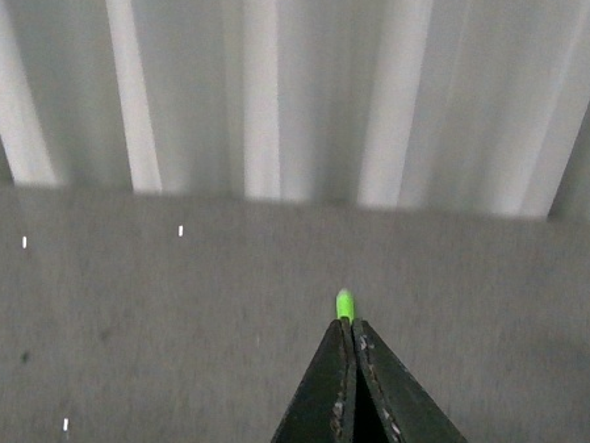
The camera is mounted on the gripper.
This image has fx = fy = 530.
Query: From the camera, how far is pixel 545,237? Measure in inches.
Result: Close to 24.7 inches.
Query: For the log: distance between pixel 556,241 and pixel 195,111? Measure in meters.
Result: Roughly 0.460 meters.
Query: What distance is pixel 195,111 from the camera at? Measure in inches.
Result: It's 25.1 inches away.
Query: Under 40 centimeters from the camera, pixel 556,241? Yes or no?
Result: No
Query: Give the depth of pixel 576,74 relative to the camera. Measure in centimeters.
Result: That's 55.9 centimeters.
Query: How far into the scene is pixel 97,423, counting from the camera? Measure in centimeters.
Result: Roughly 37.8 centimeters.
